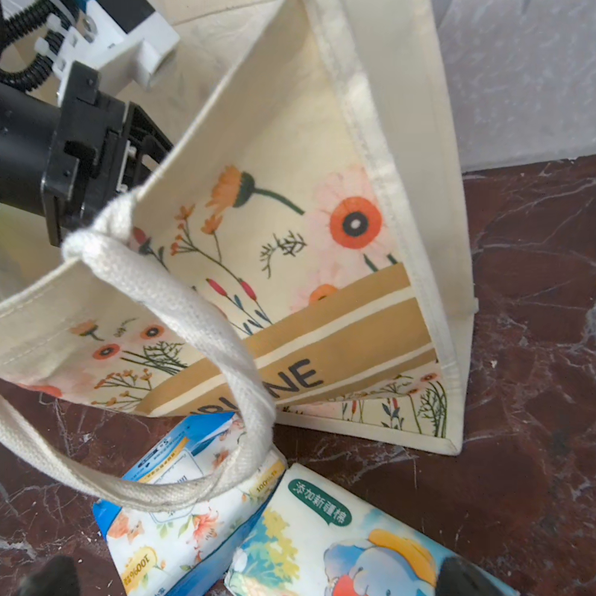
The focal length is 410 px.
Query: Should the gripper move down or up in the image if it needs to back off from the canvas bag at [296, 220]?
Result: down
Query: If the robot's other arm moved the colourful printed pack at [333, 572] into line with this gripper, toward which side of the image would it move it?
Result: left
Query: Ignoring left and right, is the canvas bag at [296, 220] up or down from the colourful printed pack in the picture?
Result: up
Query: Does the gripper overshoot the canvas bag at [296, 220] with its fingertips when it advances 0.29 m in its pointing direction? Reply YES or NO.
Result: YES
